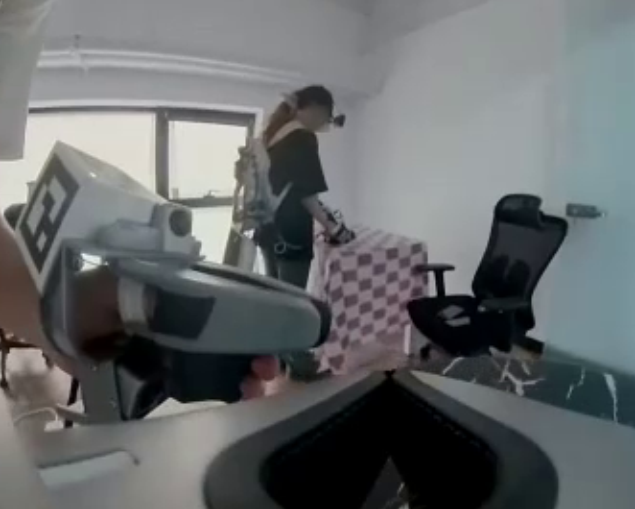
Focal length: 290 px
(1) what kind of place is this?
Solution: an office-like room with white walls
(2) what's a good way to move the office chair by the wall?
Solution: roll it by its backrest
(3) The person at pixel (290, 194) is less than 0.7 m from camera, true?
Solution: No
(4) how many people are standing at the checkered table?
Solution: one
